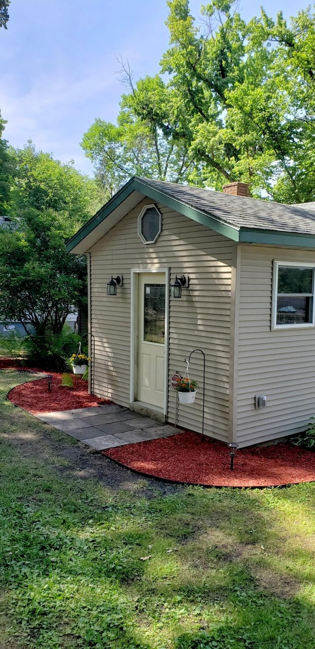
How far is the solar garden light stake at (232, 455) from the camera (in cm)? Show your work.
Edges: (232, 442), (232, 469)
Physical size: about 31.9 cm
Size in pixels = 469 - 442 = 27 px
Focal length: about 440 px
Depth = focal length * physical size / size in pixels = 440 * 31.9 / 27 = 519.9 cm
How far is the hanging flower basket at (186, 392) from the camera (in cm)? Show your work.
Edges: (186, 377), (186, 404)
Physical size: about 35.2 cm
Size in pixels = 404 - 377 = 27 px
Depth = focal length * physical size / size in pixels = 440 * 35.2 / 27 = 573.6 cm
